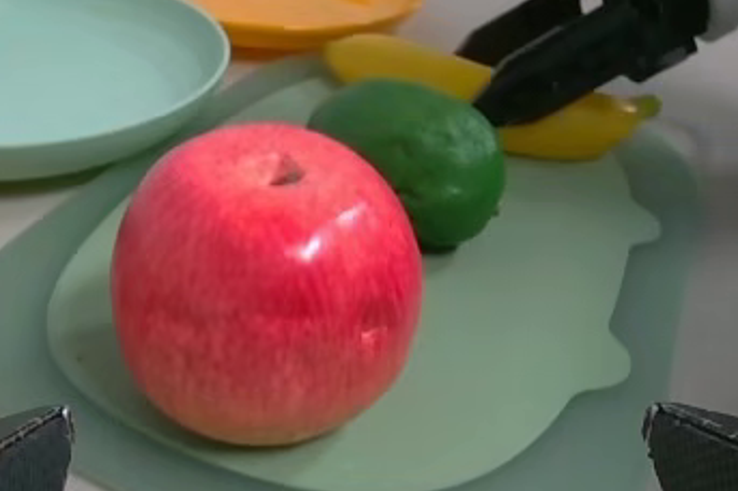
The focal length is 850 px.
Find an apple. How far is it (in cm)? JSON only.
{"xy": [267, 265], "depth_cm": 18.0}
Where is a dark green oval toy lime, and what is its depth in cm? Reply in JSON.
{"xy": [435, 147], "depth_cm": 27.1}
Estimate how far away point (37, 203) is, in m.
0.30
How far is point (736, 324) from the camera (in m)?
0.29
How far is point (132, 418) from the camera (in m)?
0.22
